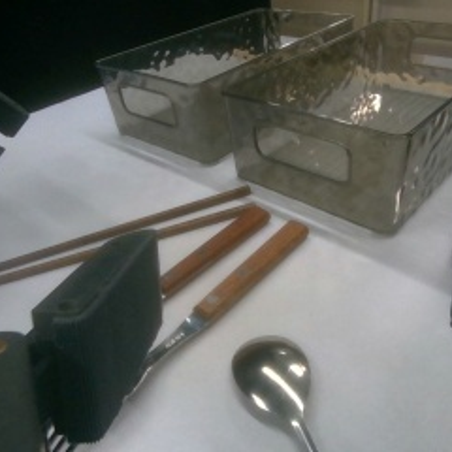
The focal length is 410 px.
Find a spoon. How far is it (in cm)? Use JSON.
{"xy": [270, 362], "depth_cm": 20.6}
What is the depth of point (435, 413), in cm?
18.5
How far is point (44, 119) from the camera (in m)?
0.500
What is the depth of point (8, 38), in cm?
57.0
